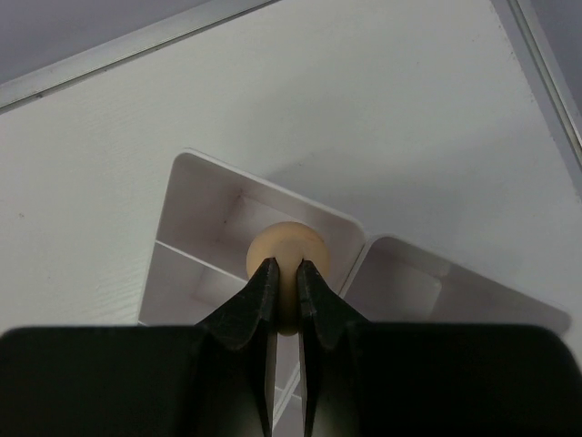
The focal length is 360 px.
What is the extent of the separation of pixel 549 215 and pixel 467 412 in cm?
31.6

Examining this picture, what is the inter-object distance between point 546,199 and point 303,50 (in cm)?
23.0

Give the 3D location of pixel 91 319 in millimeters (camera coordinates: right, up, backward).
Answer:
(-163, -84, -294)

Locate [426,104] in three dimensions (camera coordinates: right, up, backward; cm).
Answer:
(11.2, 9.2, -29.0)

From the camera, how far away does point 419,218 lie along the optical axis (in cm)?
28.5

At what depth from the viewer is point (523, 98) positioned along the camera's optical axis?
285 millimetres

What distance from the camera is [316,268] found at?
142 millimetres

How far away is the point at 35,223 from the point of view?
0.301 metres

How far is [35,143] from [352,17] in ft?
0.955

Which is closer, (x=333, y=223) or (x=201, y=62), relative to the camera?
(x=333, y=223)

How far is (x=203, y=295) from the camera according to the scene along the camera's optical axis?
0.938 ft

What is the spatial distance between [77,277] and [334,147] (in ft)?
0.782

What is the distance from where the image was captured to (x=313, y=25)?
29.9cm

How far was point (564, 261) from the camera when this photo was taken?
276mm

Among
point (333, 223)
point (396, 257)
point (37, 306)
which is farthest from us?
point (37, 306)

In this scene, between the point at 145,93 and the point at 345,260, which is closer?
the point at 345,260

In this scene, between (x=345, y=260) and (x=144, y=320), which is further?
(x=144, y=320)

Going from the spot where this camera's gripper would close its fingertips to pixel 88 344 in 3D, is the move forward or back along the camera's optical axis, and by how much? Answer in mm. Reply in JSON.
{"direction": "back", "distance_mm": 116}

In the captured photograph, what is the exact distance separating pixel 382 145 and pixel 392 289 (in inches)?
4.52

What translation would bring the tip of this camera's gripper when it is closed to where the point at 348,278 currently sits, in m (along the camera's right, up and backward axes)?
(0.027, -0.006, -0.011)

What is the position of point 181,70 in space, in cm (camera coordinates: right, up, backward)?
(-9.0, 12.4, -30.2)

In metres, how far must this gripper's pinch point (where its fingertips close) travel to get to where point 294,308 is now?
0.025

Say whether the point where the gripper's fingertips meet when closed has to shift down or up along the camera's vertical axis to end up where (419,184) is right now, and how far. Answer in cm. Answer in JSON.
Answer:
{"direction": "up", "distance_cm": 4.7}

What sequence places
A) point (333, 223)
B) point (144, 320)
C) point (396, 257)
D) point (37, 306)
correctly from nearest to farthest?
point (333, 223)
point (144, 320)
point (396, 257)
point (37, 306)

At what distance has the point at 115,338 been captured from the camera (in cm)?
3.3

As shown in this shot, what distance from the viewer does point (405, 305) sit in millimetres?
277

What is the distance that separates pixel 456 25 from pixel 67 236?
36.8cm
